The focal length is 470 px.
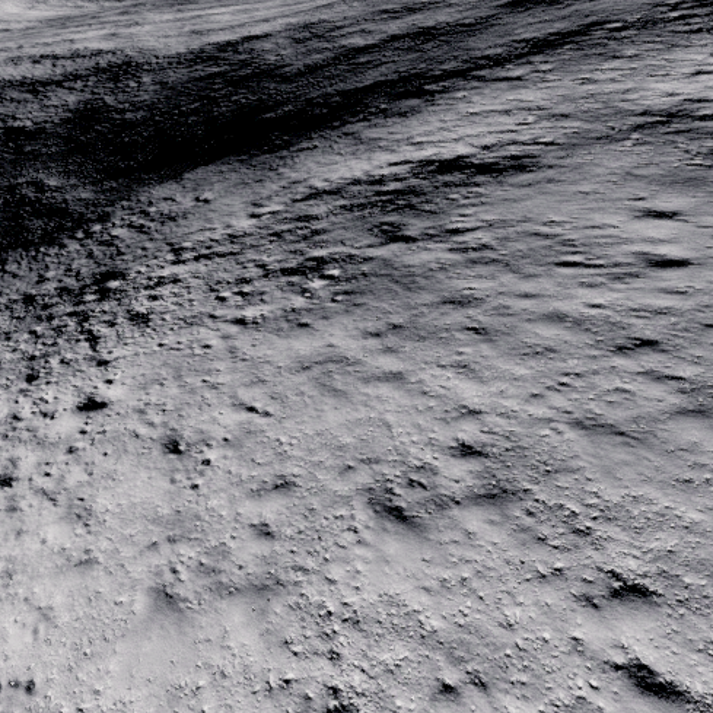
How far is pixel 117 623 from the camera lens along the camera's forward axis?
302 inches

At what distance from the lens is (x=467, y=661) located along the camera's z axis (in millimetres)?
6210

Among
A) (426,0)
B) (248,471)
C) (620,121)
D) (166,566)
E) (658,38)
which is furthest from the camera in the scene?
(426,0)

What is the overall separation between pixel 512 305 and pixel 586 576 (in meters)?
7.59

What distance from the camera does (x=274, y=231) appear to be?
23248 millimetres

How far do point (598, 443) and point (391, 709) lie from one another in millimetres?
5537

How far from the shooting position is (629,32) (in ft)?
106

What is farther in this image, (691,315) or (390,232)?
(390,232)

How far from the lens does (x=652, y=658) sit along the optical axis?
5.89m

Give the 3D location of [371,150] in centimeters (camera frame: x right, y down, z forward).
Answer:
(80, -1263, 2867)

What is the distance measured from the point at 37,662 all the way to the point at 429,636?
6.41m

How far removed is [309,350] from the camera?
13586mm

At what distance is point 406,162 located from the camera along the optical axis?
82.9 feet

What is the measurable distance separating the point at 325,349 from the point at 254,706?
875 centimetres

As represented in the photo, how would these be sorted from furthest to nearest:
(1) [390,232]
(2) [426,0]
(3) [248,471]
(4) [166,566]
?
1. (2) [426,0]
2. (1) [390,232]
3. (3) [248,471]
4. (4) [166,566]

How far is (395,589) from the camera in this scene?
718 centimetres

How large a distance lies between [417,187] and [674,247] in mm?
11703

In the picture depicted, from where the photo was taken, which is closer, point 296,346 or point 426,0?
point 296,346

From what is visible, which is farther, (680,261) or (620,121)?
(620,121)

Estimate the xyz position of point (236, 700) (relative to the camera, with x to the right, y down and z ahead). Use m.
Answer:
(-1.65, 4.71, 6.32)

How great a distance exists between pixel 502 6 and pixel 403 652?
5840cm

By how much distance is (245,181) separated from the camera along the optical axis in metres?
31.9

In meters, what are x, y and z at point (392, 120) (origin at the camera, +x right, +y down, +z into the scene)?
(2.38, -16.11, 31.93)
